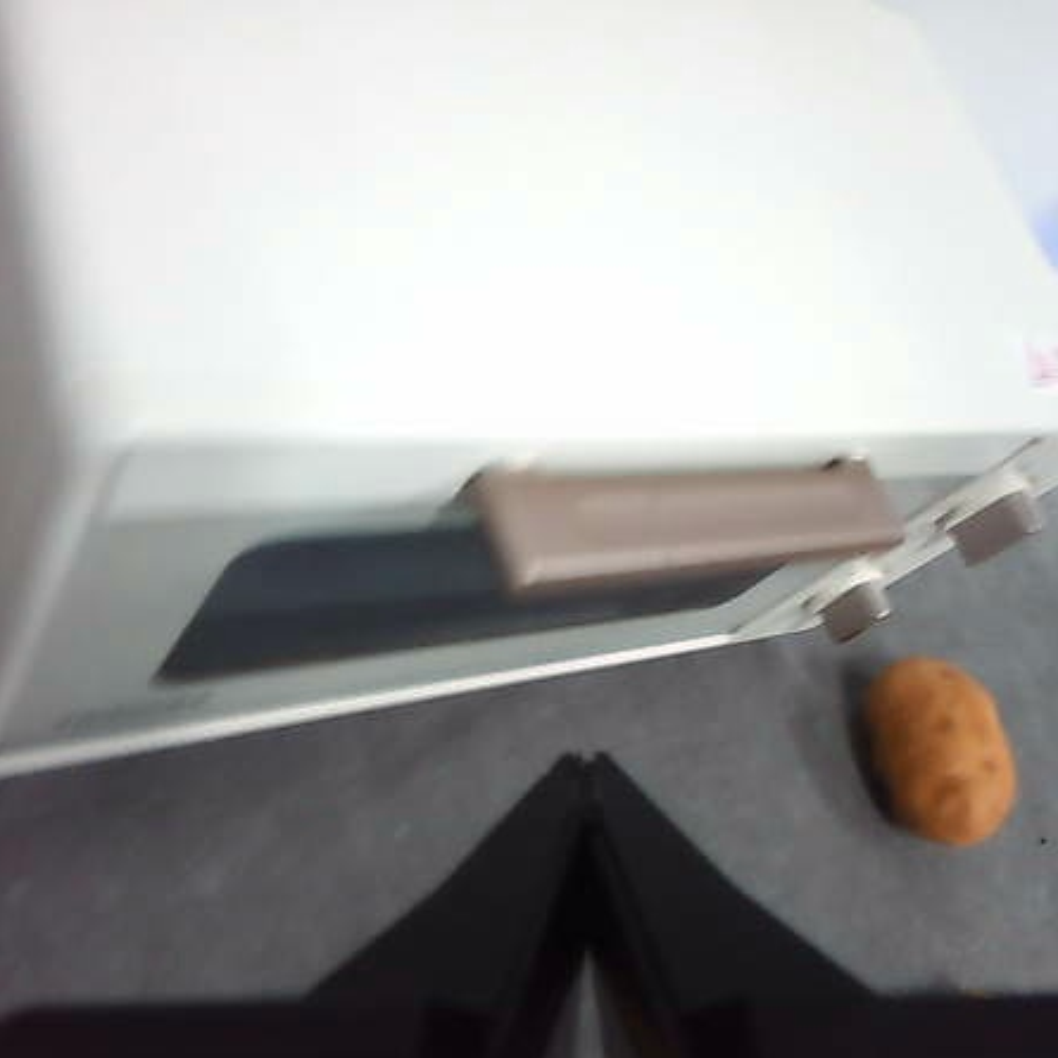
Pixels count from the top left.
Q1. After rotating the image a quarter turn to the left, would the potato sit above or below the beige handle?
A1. Above

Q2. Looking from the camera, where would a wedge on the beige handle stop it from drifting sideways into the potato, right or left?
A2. Right

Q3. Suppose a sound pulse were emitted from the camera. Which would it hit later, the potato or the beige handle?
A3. The potato

